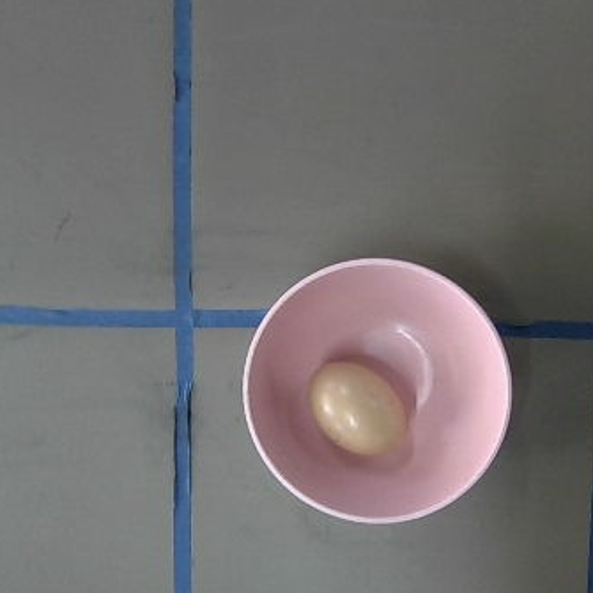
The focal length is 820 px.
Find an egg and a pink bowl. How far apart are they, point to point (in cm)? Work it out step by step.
Egg: pixel (356, 406), depth: about 43.1 cm
Pink bowl: pixel (395, 317), depth: about 45.1 cm
Gap across the image: about 5.1 cm
Depth gap = 45.1 - 43.1 = 2.0 cm
Total distance = sqrt(gap across the image^2 + depth gap^2) = sqrt(5.1^2 + 2.0^2) = 5.5 cm
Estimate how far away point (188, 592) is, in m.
0.486
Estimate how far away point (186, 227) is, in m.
0.463
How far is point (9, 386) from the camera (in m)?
0.478
